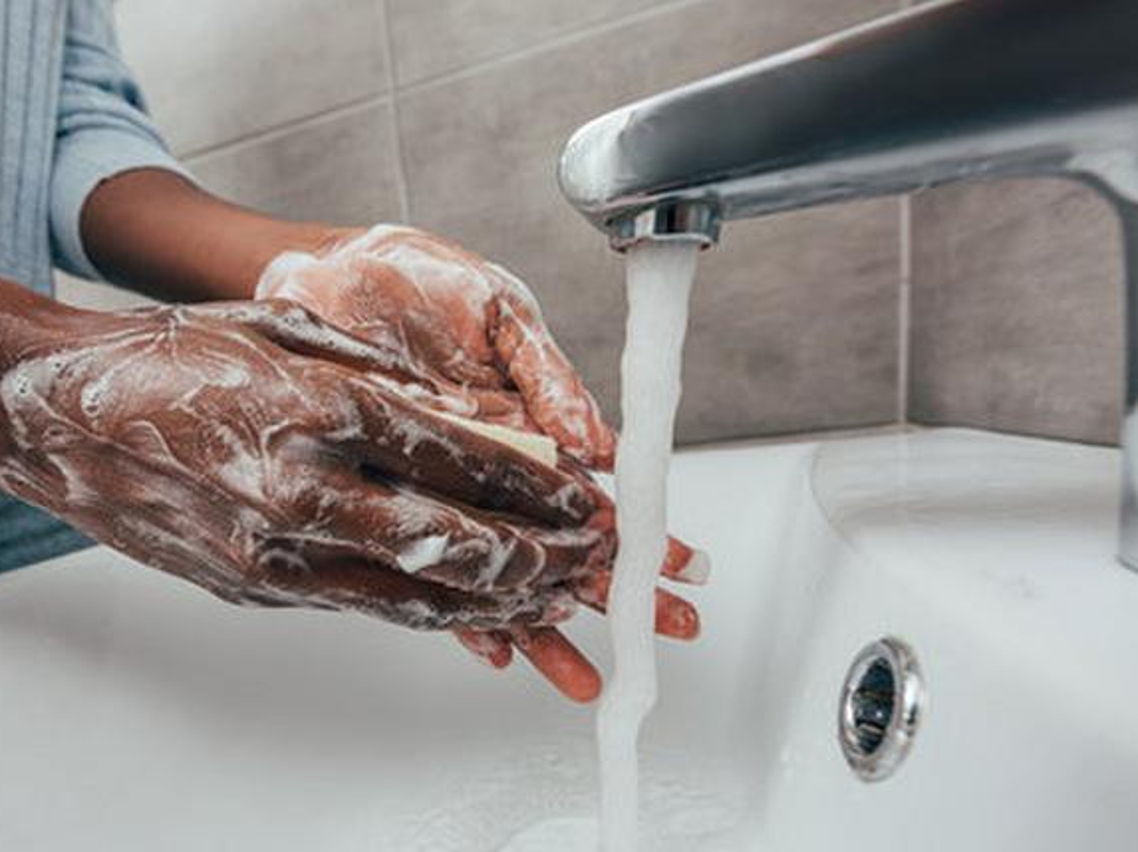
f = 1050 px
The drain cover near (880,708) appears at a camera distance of 22.7 centimeters.
